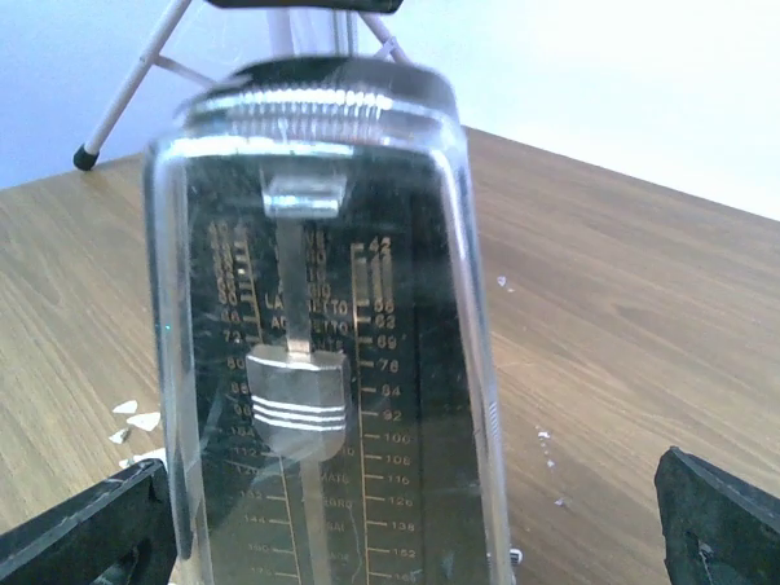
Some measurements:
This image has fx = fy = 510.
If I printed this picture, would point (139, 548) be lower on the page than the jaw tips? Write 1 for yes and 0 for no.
1
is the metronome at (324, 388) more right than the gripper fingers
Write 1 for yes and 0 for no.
0
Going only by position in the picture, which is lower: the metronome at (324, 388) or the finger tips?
the finger tips
